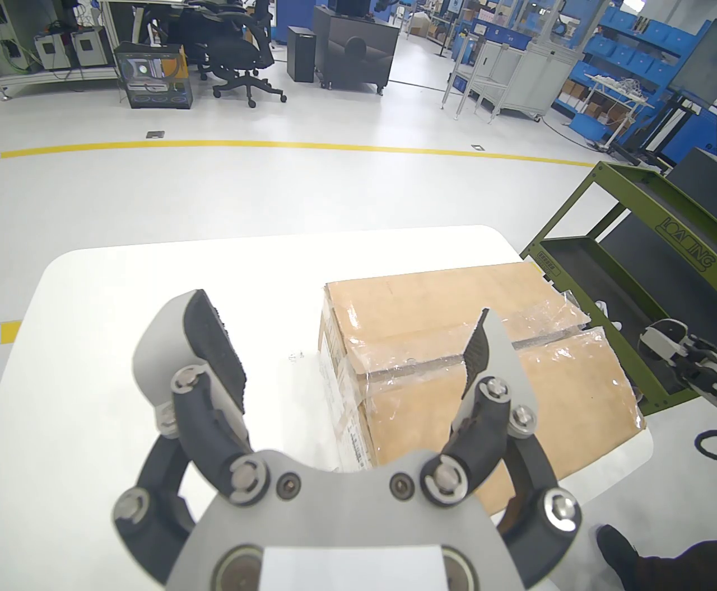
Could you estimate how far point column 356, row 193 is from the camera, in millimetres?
1782
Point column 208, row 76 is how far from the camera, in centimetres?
254.8
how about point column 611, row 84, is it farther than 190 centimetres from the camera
yes
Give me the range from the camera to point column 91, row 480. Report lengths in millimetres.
281
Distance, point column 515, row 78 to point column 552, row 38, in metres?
1.114
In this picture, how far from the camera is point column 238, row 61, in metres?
2.202
